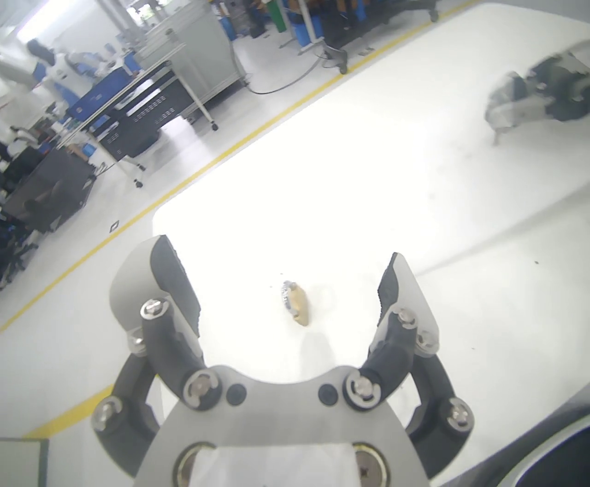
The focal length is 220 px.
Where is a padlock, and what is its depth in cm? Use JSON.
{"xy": [295, 304], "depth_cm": 24.7}
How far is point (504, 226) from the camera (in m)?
0.228
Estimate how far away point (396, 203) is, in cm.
29.4
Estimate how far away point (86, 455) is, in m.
1.032
